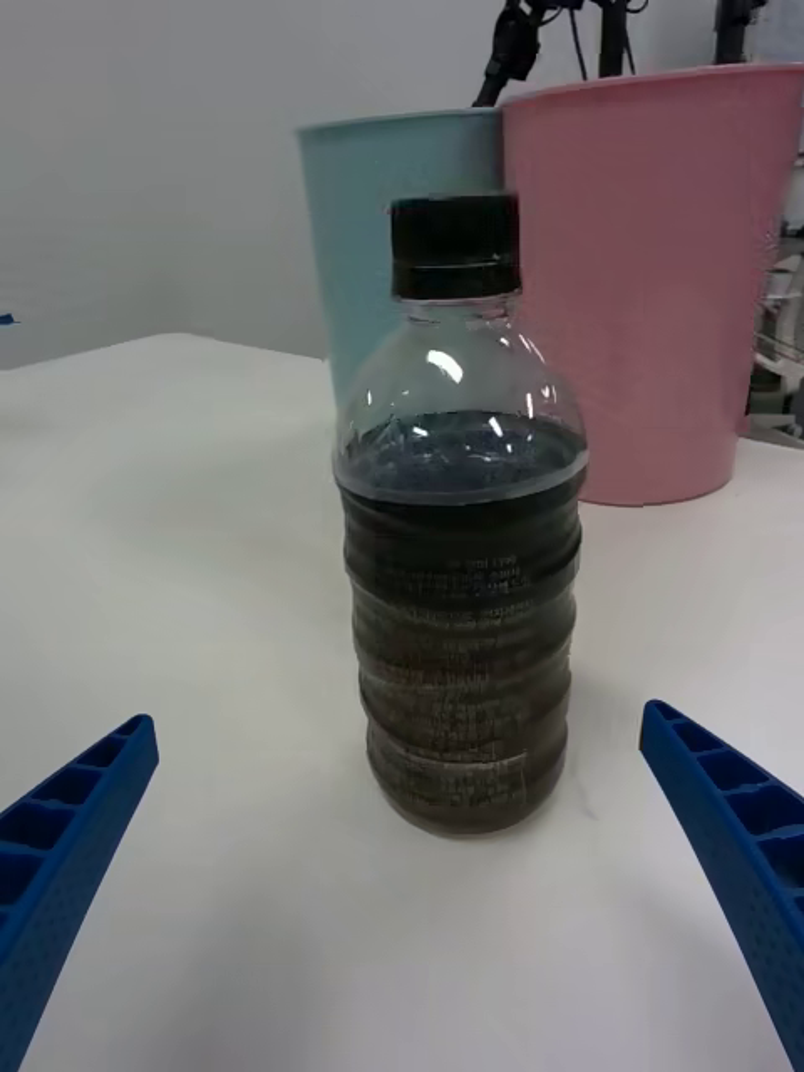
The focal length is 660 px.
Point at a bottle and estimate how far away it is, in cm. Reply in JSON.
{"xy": [458, 536], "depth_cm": 15.8}
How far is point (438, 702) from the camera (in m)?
0.185
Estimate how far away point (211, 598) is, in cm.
34.8
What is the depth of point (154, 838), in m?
0.220
